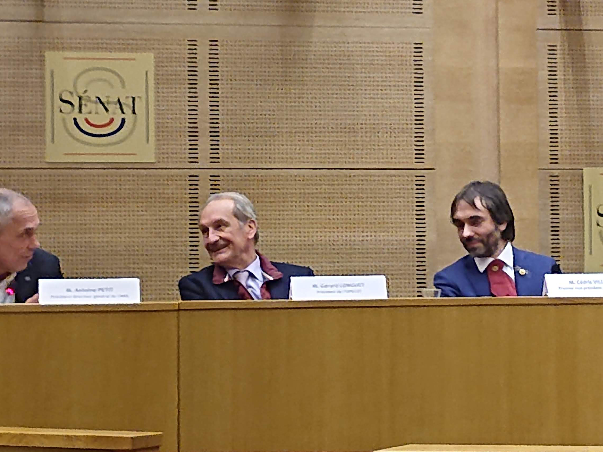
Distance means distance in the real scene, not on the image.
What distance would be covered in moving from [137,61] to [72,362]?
315cm

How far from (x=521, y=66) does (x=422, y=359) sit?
337 centimetres

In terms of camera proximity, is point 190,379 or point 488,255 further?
point 488,255

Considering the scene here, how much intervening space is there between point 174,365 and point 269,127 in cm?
300

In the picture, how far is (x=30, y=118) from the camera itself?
6652mm

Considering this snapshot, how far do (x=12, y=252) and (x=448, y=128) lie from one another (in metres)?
2.81

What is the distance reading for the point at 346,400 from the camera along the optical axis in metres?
3.86

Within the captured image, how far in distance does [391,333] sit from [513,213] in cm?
295

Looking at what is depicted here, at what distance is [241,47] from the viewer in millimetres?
6741

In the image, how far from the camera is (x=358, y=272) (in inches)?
265

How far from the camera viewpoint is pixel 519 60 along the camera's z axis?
6.79 metres

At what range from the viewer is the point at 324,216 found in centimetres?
672

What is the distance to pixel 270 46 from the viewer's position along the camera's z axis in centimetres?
674

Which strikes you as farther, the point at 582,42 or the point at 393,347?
the point at 582,42

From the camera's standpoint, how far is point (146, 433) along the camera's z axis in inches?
116

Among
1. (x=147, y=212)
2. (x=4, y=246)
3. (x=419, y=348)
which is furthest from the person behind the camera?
(x=147, y=212)

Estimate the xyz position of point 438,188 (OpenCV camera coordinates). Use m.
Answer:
(0.83, -0.22, 6.73)

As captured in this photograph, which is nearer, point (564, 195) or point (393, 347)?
point (393, 347)

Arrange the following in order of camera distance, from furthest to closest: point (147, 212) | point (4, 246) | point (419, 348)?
point (147, 212) → point (4, 246) → point (419, 348)

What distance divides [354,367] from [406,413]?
9.4 inches

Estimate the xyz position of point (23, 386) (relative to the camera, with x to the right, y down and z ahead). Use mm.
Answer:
(-955, 554, 3895)

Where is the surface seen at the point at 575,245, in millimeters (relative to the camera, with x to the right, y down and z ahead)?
(1659, 120, 6718)

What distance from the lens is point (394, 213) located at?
6721 mm
